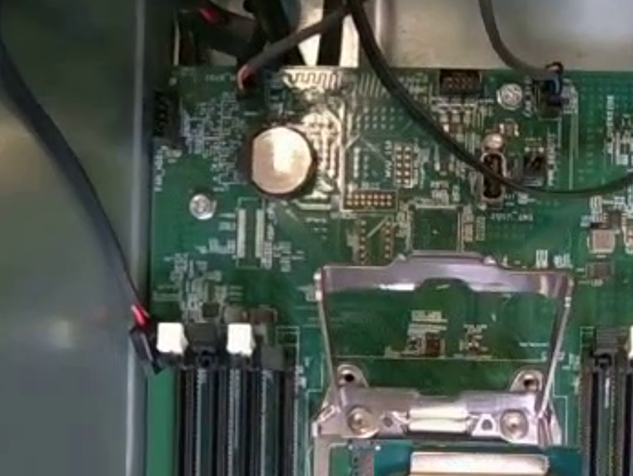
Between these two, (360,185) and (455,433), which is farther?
(360,185)

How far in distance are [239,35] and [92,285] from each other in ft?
0.256

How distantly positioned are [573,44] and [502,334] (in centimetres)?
10.0

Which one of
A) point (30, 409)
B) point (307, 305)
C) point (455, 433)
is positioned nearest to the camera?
point (30, 409)

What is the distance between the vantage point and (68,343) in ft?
0.624

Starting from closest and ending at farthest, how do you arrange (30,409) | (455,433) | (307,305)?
(30,409), (455,433), (307,305)

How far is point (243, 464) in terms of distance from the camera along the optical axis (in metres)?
0.218

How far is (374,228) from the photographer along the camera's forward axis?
22.5cm

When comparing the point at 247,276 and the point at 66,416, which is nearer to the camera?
the point at 66,416

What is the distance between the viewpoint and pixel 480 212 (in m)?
0.220

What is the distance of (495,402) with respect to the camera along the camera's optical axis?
0.673ft

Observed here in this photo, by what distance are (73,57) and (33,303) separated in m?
0.064

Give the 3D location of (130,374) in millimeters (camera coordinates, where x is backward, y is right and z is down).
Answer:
(-224, -56, 42)

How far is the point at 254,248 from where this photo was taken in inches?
9.08

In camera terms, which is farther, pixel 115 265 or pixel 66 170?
pixel 115 265

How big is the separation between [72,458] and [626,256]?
6.61 inches

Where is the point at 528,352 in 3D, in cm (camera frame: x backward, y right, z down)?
(-21.4, 6.5, 3.5)

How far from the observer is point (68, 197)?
0.631 ft

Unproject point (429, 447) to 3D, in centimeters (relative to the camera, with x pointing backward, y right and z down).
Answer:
(-15.3, 2.5, 4.6)

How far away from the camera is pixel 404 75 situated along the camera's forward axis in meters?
0.229

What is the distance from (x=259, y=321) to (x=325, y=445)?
4.4 cm

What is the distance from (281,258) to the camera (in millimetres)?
229

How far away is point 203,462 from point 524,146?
14.0 cm
